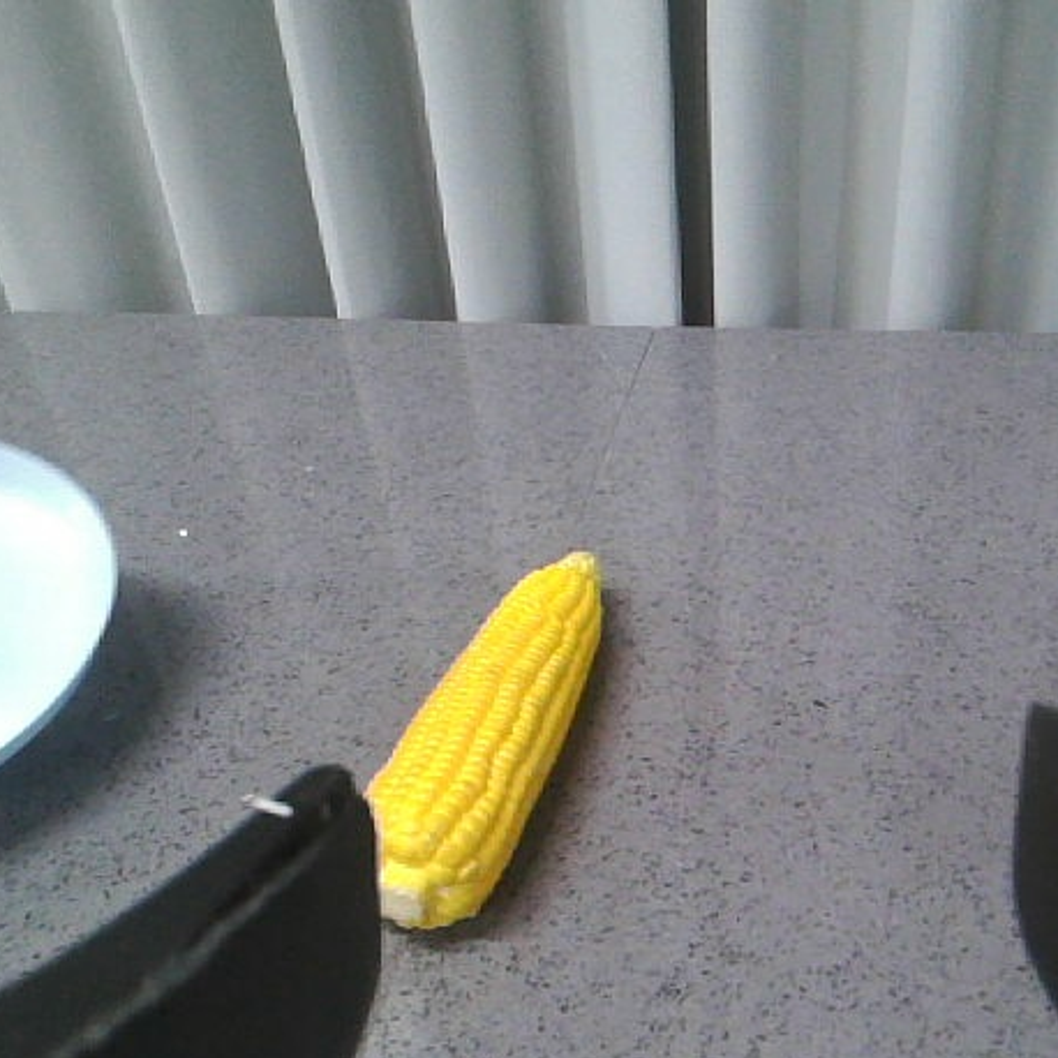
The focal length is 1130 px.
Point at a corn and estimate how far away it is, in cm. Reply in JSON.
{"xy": [453, 795], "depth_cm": 34.2}
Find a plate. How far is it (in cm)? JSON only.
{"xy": [33, 564], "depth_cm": 45.4}
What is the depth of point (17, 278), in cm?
80.9
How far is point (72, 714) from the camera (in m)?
0.45
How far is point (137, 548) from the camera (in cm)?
54.9
